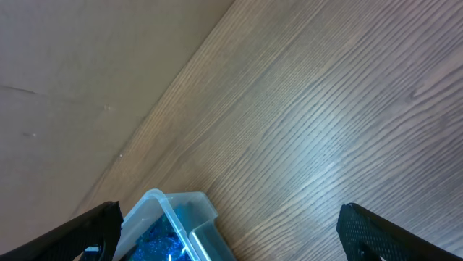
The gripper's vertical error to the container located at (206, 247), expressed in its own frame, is 26.9 cm down.
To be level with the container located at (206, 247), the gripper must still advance 20.1 cm.
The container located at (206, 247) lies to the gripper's left.
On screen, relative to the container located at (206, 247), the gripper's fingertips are higher.
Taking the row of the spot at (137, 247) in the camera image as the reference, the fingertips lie above it.
